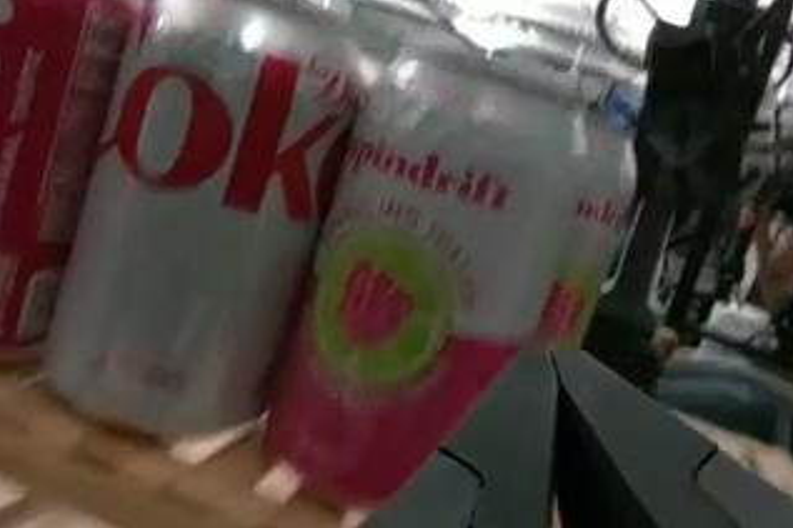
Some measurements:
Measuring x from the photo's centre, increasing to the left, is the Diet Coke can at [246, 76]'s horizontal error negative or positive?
Positive

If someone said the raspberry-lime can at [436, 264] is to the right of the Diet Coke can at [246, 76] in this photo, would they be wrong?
No

